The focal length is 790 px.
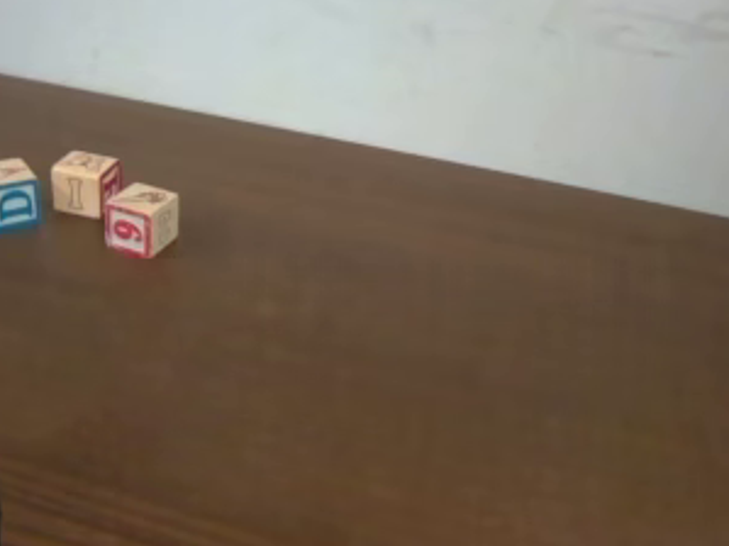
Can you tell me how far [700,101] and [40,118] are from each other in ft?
1.64

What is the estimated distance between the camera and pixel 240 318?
1.386 ft

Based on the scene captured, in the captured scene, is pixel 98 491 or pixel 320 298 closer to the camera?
pixel 98 491

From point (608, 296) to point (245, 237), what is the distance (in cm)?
22.9

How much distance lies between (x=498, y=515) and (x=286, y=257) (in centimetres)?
21.3

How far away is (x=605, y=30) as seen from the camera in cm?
56.0

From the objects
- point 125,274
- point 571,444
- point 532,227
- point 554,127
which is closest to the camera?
point 571,444

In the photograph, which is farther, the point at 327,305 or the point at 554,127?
the point at 554,127

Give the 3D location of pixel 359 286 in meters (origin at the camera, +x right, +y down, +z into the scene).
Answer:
(-0.003, 0.007, 0.466)

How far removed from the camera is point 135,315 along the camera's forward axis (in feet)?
1.35

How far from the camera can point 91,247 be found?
1.513 feet

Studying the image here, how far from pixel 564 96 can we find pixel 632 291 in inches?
6.75

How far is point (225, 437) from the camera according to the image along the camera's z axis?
348 mm

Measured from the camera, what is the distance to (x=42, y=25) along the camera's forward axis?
0.65 meters

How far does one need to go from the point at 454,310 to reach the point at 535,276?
0.242ft

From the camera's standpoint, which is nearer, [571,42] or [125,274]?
[125,274]

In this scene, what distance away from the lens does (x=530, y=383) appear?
0.41 m

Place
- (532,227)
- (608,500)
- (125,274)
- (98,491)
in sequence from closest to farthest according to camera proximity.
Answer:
(98,491) < (608,500) < (125,274) < (532,227)

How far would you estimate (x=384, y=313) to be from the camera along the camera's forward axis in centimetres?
44.4

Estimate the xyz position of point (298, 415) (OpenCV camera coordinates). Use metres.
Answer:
(-0.030, 0.065, 0.366)

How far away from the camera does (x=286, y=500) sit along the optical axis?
0.32m

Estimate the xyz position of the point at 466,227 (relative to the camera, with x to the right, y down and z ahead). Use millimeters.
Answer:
(70, -31, 543)

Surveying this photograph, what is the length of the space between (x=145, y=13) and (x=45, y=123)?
0.12 m
